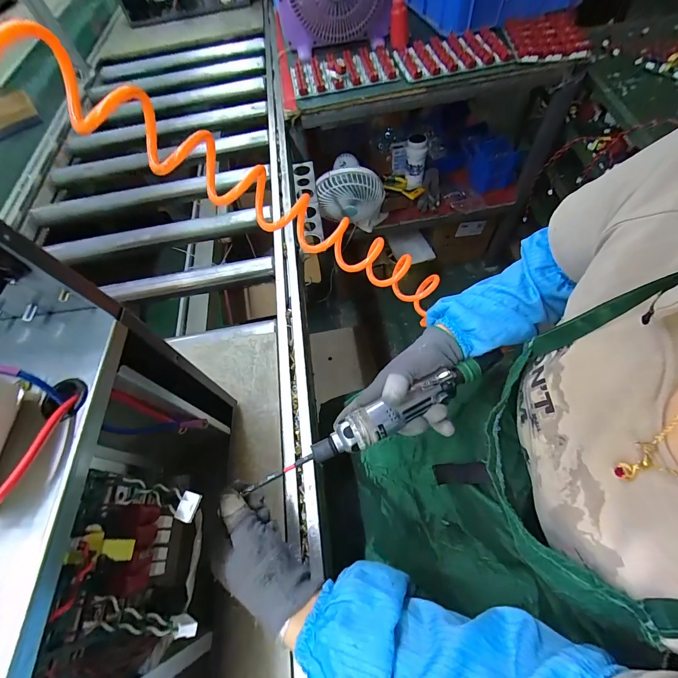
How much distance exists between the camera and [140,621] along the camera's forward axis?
0.791ft

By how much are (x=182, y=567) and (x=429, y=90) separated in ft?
3.320

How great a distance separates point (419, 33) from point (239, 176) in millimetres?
634

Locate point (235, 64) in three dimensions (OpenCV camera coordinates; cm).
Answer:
(-32.3, -85.9, 101.4)

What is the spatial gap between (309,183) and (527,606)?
2.595 ft

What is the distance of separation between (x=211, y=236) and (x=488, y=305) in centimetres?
58.9

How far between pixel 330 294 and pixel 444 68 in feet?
2.528

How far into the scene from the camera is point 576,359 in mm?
237

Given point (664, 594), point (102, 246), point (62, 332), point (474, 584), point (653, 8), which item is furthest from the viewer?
point (653, 8)

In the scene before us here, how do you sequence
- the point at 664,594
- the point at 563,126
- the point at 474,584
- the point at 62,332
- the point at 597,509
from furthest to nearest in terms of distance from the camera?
the point at 563,126, the point at 474,584, the point at 62,332, the point at 597,509, the point at 664,594

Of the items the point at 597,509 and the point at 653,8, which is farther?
the point at 653,8

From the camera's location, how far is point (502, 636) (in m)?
0.252

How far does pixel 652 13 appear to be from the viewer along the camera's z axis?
1.061 metres

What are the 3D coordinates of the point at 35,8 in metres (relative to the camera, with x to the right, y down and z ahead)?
(-0.860, -0.938, 0.920)

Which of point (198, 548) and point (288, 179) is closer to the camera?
point (198, 548)

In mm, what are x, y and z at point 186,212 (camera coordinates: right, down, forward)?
(-394, -328, 839)

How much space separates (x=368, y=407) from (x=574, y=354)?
20.0 centimetres

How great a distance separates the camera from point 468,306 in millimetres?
394

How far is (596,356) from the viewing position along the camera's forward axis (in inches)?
8.88

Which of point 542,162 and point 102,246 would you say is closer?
point 102,246

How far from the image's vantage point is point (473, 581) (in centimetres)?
35.8

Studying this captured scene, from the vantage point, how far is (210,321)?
1082 millimetres

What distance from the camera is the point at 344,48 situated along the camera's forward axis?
0.870m
